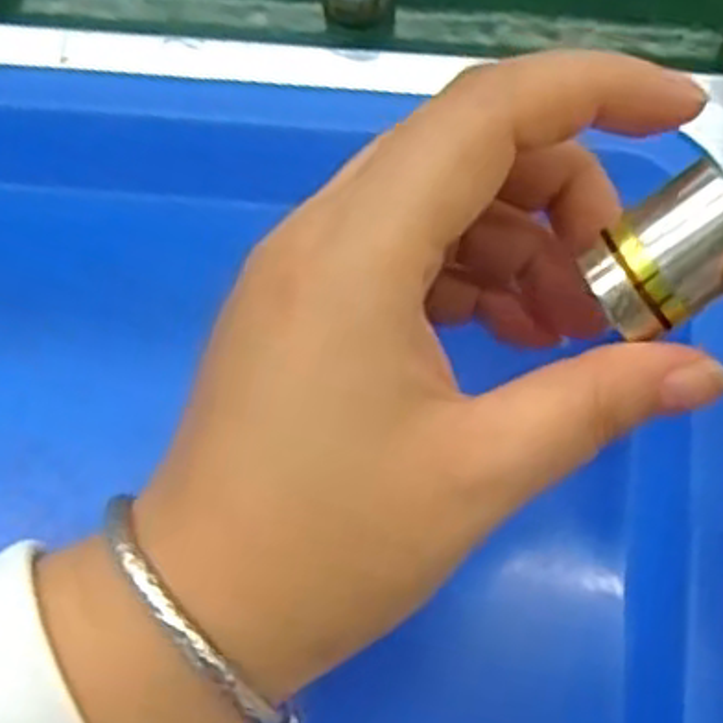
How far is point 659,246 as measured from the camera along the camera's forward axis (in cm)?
19.7

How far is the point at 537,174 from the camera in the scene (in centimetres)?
21.8

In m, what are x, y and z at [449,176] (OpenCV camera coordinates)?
(0.015, -0.030, 0.188)

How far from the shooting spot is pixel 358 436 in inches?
7.30

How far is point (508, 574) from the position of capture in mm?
326

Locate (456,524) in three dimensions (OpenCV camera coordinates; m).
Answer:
(0.017, 0.029, 0.189)

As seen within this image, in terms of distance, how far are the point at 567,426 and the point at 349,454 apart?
40 millimetres

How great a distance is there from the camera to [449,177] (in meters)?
0.188

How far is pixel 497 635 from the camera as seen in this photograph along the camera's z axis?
1.062ft

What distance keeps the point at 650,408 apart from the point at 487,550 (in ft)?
0.470

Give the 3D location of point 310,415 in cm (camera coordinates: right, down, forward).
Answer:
(-0.8, 1.0, 18.6)

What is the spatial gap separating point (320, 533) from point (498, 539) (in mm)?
157

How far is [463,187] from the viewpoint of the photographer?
0.621ft

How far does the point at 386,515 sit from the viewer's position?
185 mm

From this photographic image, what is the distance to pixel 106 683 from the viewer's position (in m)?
0.189
